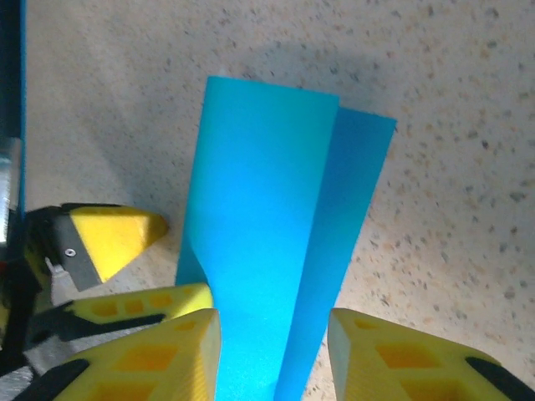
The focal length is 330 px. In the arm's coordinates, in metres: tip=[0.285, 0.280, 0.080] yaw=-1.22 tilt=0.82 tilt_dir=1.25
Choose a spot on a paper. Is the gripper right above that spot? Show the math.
Paper: at (288, 162)
Where the gripper would land: (374, 281)
Gap right in the image ≈ -0.028 m
Gap up in the image ≈ 0.054 m
Image right, in the arm's axes = (cos(yaw), sin(yaw)) = (cos(-1.22), sin(-1.22)) = (0.344, -0.939)
Image up, in the arm's axes = (-sin(yaw), cos(yaw)) = (0.939, 0.344)
Move = gap right · image right + gap up · image up = -0.028 · (0.344, -0.939) + 0.054 · (0.939, 0.344) = (0.041, 0.045) m
Goal = tip + move = (0.285, 0.280) + (0.041, 0.045) = (0.326, 0.325) m
Distance to move = √(0.041² + 0.045²) = 0.061 m
Lined up (within 0.02 m)? 0.061 ≥ 0.02, so no
